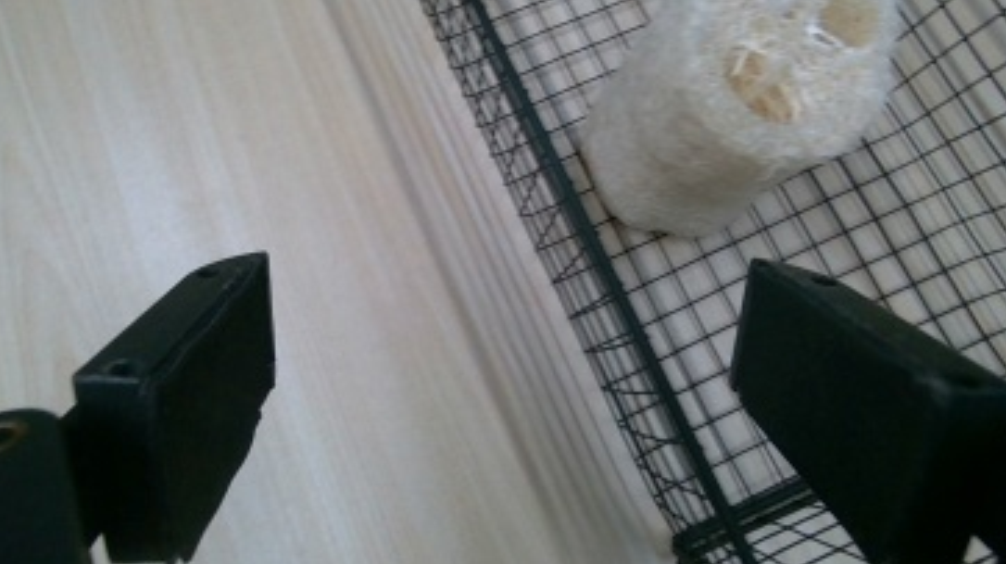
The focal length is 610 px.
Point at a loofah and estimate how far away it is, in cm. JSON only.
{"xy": [746, 95], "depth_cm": 15.0}
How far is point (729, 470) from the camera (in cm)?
20.3
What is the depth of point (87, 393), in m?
0.062
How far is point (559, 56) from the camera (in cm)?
23.6
